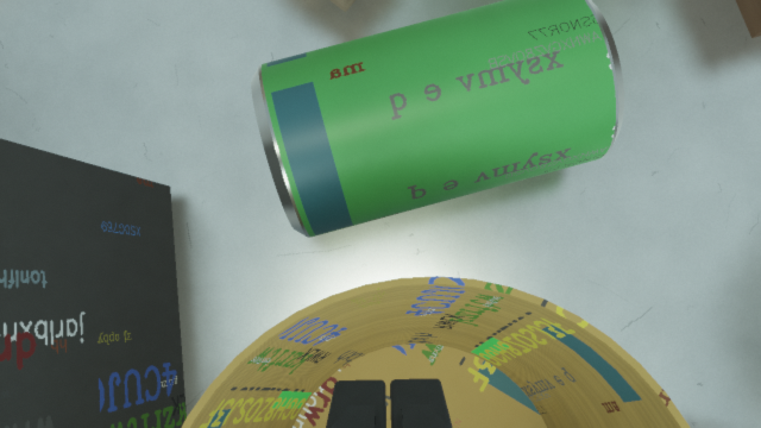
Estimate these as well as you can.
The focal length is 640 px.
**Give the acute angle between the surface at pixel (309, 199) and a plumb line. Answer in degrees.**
43°

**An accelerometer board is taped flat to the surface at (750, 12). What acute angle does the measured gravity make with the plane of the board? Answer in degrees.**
0°

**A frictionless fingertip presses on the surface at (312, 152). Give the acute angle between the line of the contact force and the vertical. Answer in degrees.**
19°

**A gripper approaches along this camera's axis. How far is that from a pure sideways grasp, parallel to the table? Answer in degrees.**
81°

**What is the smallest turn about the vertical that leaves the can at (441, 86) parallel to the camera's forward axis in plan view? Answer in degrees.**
79°

